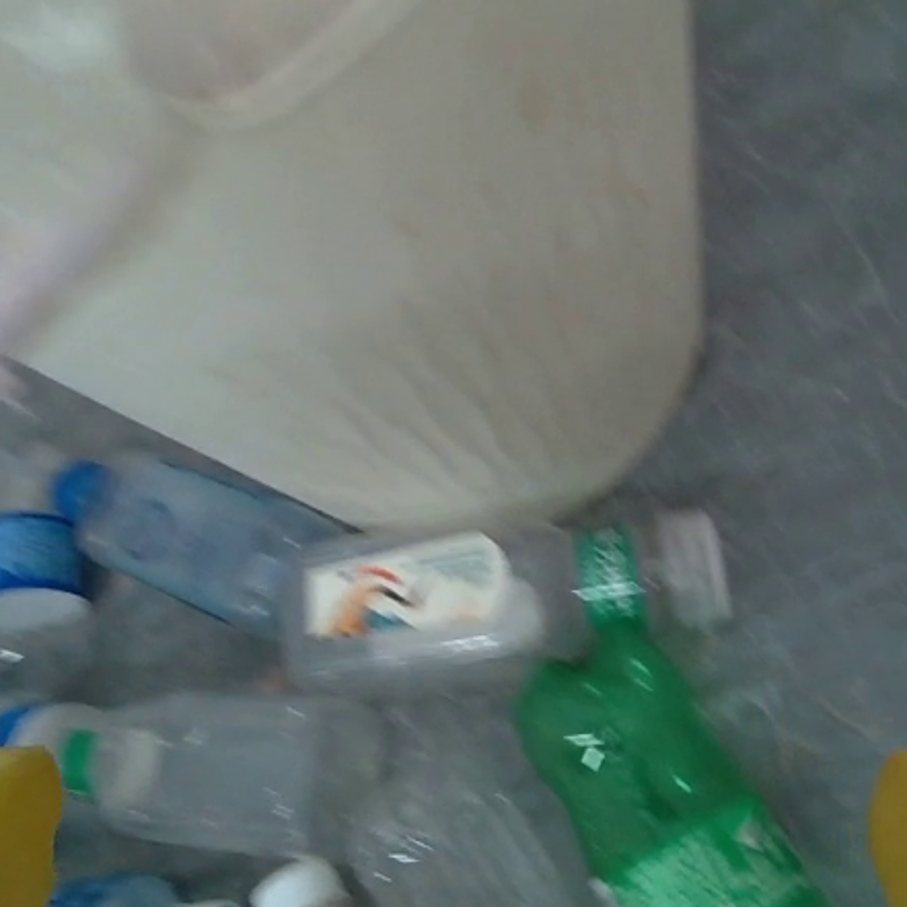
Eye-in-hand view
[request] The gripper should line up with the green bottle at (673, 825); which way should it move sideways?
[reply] right
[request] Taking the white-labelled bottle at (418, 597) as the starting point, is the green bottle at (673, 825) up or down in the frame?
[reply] down
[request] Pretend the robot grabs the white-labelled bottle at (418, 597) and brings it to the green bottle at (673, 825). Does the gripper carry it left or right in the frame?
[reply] right
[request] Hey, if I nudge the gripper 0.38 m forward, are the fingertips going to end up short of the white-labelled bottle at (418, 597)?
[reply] no
